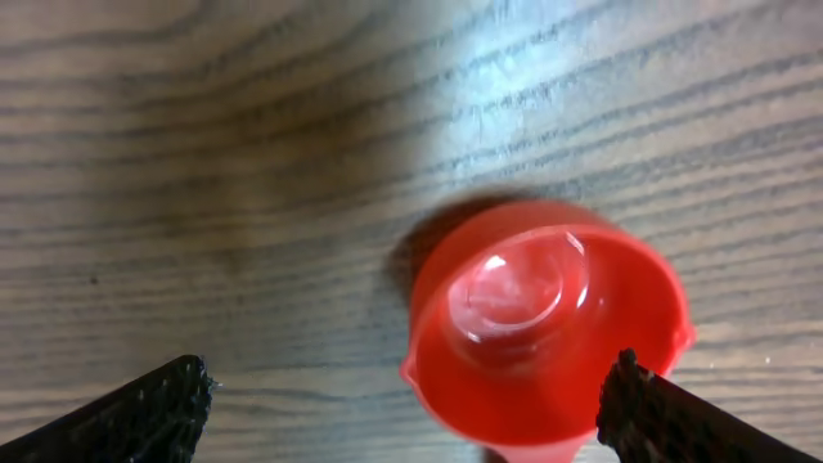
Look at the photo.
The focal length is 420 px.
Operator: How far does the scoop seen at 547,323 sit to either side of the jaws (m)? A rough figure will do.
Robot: 0.04m to the right
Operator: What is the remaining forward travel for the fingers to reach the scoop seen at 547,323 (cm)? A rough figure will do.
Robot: 3cm
